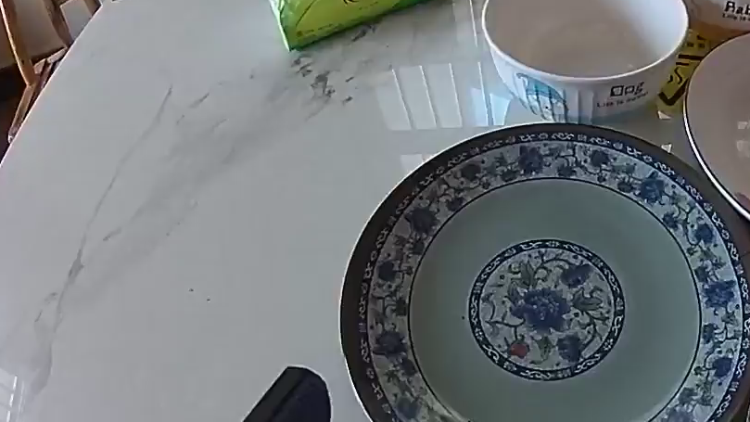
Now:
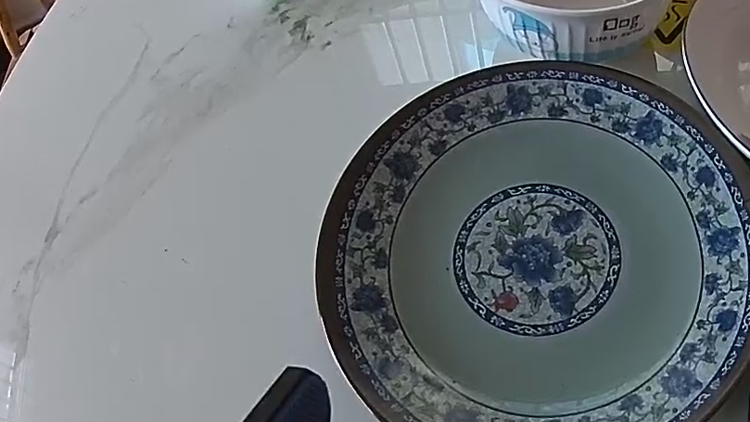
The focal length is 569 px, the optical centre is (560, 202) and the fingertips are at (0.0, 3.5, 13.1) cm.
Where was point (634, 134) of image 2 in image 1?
[638, 194]
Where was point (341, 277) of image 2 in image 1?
[364, 323]
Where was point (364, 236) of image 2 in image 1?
[386, 285]
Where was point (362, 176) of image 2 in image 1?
[383, 229]
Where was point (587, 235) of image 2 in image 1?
[593, 287]
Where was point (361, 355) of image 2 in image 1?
[382, 396]
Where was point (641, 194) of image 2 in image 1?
[643, 249]
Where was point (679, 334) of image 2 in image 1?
[677, 379]
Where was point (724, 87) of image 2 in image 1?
[722, 148]
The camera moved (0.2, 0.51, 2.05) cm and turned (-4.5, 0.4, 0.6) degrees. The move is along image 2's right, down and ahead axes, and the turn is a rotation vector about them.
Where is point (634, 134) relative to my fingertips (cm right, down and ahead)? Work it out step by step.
Same point in image 1: (638, 194)
Lens distortion: too large to triangulate
Depth ~ 27.6 cm
Right of the camera = (x - centre x) * depth / focal length = (634 - 560) * 27.6 / 569 = 3.6 cm
Down from the camera = (y - centre y) * depth / focal length = (134 - 202) * 27.6 / 569 = -3.3 cm
From the fingertips = (right, down, depth) - fingertips = (3.6, -3.3, 27.6) - (0.0, 3.5, 13.1) = (3.6, -6.8, 14.5) cm
Between the fingers? no
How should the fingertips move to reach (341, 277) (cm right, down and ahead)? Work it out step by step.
Same point in image 1: (364, 323)
Lens distortion: small
Without the rotation = (364, 323) rotated by (4.5, -0.4, -0.6) degrees = (363, 279)
Disparity in x = 363 - 341 = 22 px
Pixels from centre = 363 - 560 = -197 px
Depth = (focal length * move right - pixels from centre * move ahead) / disparity = (569 * 0.2 - (-197) * 2.05) / 22 = (113.8 - (-403.85)) / 22 = 517.65 / 22 = 23.5 cm
Right of the camera ~ -9.6 cm
Down from the camera ~ 3.3 cm
From the fingertips = (right, down, depth) - fingertips = (-9.6, 3.3, 23.5) - (0.0, 3.5, 13.1) = (-9.6, -0.2, 10.4) cm
Between the fingers? no
